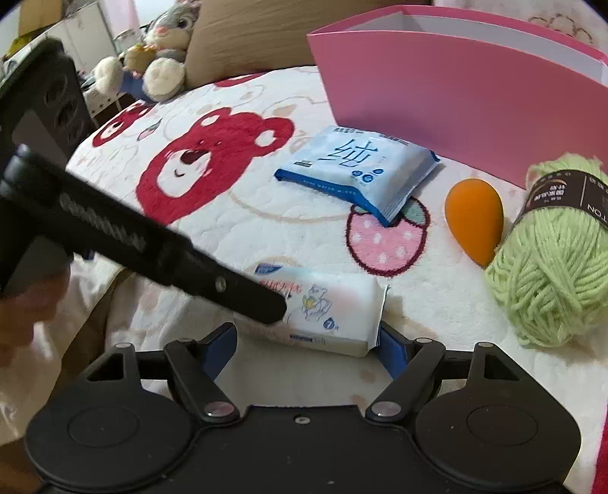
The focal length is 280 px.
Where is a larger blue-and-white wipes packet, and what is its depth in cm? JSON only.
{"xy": [355, 171], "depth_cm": 19.5}
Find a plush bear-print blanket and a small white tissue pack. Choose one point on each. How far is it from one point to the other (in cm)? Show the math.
Plush bear-print blanket: at (265, 227), depth ≈ 21.7 cm
Small white tissue pack: at (334, 311), depth ≈ 13.9 cm
Difference in the image plane ≈ 6.8 cm
Depth difference = 21.7 - 13.9 = 7.8 cm
Total distance = √(difference in the image plane² + depth difference²) = √(6.8² + 7.8²) = 10.3 cm
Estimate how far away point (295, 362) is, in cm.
14.4
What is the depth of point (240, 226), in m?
0.227
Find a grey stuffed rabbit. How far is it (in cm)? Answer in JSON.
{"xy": [171, 41], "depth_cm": 54.9}
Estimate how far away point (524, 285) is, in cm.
9.6
